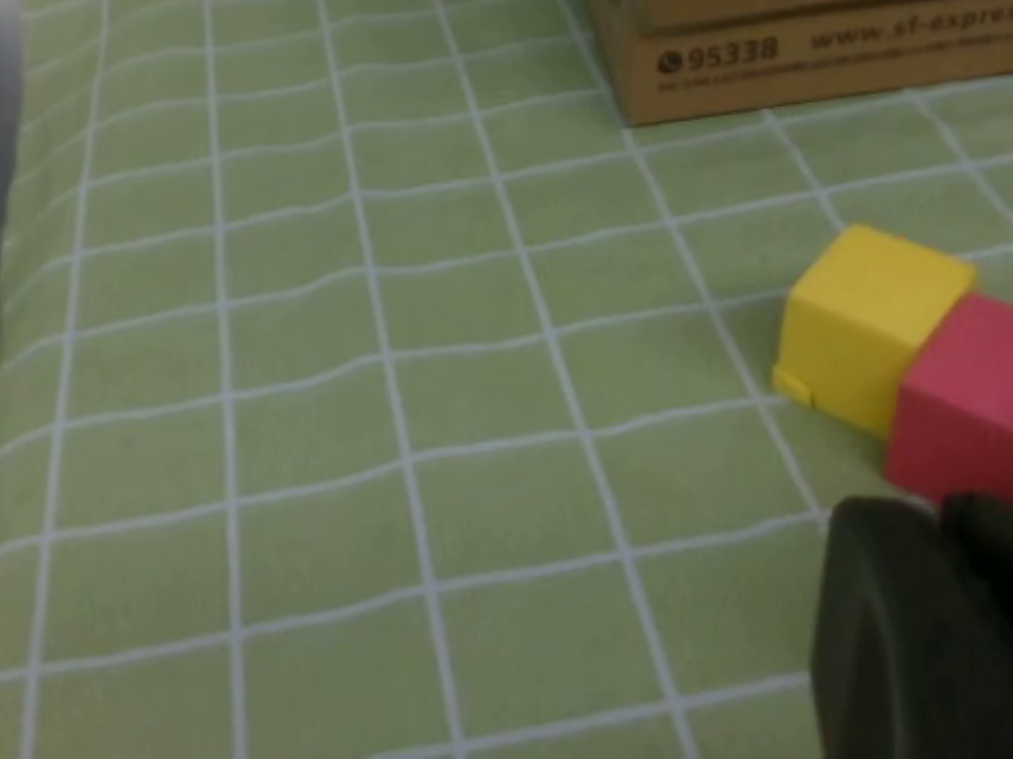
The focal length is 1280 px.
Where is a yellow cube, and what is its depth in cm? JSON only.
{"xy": [879, 291], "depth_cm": 32.7}
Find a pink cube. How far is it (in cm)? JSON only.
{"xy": [992, 397], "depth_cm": 29.6}
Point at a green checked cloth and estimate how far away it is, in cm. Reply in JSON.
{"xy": [387, 444], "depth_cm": 34.9}
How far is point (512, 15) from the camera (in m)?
0.515
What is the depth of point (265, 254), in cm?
41.6
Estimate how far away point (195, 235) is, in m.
0.428
